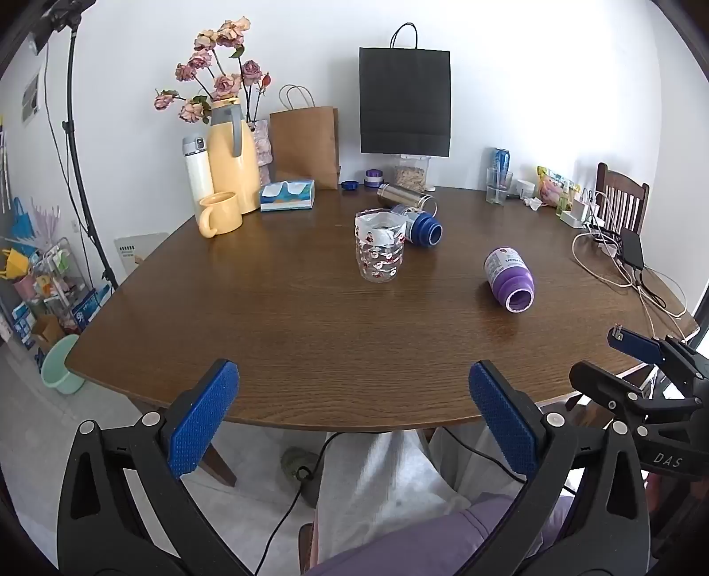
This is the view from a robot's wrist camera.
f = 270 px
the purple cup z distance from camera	13 inches
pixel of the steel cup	406,197
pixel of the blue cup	424,228
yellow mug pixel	219,213
